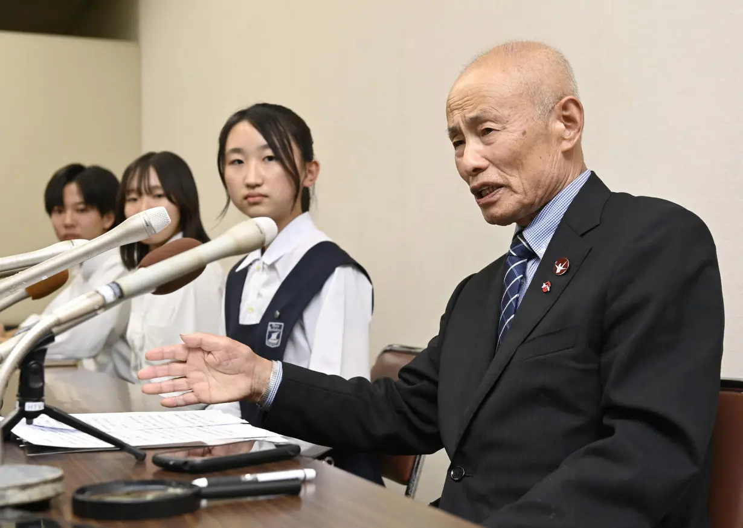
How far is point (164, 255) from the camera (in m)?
1.00
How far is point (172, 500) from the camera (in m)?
0.84
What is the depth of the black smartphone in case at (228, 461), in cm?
104.4
